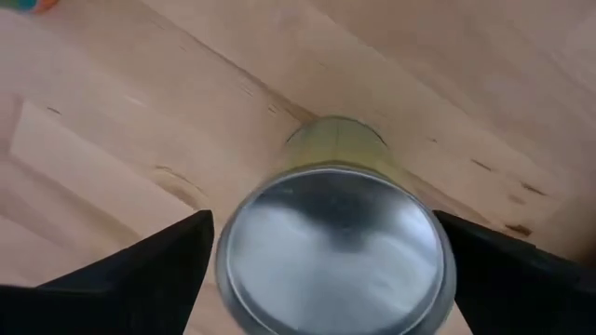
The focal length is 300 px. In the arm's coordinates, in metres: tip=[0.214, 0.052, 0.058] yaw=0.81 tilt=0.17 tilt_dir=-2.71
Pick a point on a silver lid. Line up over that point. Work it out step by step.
Silver lid: at (331, 259)
Spot straight below the gripper: (325, 220)
Gap right in the picture ≈ 0.004 m
Gap up in the picture ≈ 0.001 m
Picture right, in the arm's axes = (cos(yaw), sin(yaw)) = (cos(0.81), sin(0.81)) = (0.689, 0.724)
Picture up, in the arm's axes = (-sin(yaw), cos(yaw)) = (-0.724, 0.689)
Move = gap right * picture right + gap up * picture up = 0.004 * (0.689, 0.724) + 0.001 * (-0.724, 0.689) = (0.002, 0.004) m
New position = tip + move = (0.214, 0.052) + (0.002, 0.004) = (0.216, 0.056) m
Distance to move = sqrt(0.002^2 + 0.004^2) = 0.004 m
Lined up before the move (within 0.02 m)? 0.004 < 0.02, so yes
